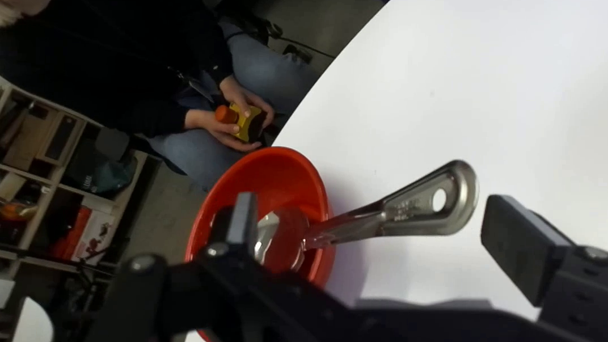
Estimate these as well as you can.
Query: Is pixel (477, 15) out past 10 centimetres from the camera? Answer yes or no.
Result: Yes.
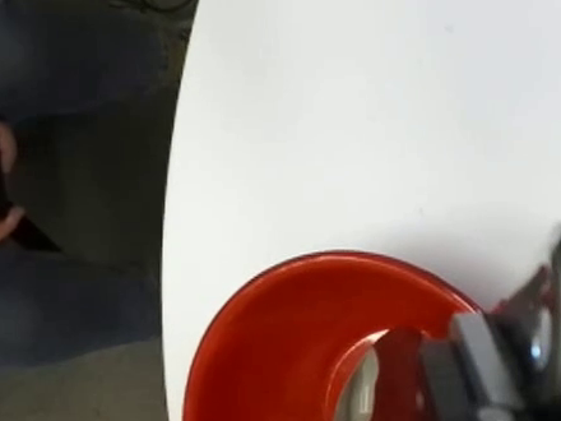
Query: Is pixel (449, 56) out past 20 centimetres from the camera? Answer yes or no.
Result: Yes.
